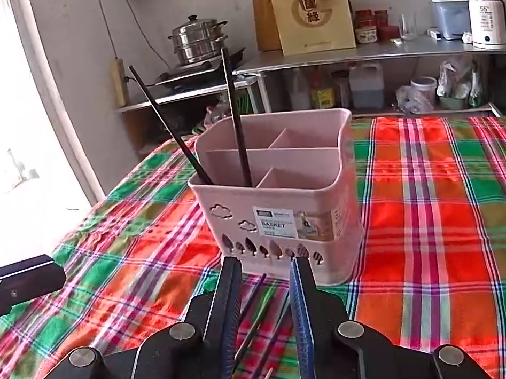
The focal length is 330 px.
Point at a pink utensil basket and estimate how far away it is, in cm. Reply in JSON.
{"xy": [302, 208], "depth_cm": 26.7}
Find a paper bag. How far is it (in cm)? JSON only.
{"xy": [311, 8], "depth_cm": 119.2}
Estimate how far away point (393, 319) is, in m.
0.25
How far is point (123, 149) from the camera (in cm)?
154.4
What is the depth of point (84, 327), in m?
0.32
